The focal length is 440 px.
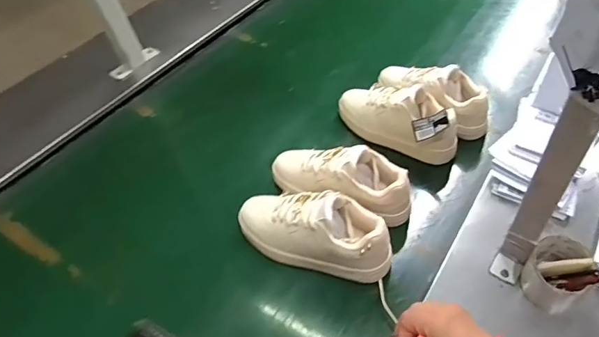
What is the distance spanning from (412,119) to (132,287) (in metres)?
0.530

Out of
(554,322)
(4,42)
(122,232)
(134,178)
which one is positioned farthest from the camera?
(4,42)

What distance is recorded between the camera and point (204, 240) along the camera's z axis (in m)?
0.765

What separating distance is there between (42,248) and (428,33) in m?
0.958

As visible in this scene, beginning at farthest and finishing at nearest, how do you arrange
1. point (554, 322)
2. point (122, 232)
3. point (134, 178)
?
point (134, 178)
point (122, 232)
point (554, 322)

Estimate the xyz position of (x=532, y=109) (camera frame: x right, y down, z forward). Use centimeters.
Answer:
(44.3, -11.1, 77.3)

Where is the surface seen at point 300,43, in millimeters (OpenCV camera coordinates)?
(9, -314, 1098)

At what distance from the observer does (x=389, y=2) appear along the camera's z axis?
1210 mm

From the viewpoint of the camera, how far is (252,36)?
113.6 cm

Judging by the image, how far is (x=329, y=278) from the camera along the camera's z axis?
2.217 ft

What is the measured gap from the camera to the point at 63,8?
2.334 meters

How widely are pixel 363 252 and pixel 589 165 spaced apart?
0.485 meters

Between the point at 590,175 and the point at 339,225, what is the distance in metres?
0.463

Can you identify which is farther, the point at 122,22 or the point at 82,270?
the point at 122,22

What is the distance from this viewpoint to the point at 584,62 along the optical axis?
359 millimetres

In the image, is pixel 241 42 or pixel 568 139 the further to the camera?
pixel 241 42

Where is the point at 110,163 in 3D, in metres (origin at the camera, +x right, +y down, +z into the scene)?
(-0.357, -0.012, 0.909)

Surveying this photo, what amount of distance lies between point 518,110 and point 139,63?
0.830 meters

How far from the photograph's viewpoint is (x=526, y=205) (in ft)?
1.732

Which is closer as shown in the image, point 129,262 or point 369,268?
point 369,268

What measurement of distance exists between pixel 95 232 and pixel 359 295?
0.459 m

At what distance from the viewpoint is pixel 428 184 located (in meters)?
0.811

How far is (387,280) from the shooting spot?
27.10 inches
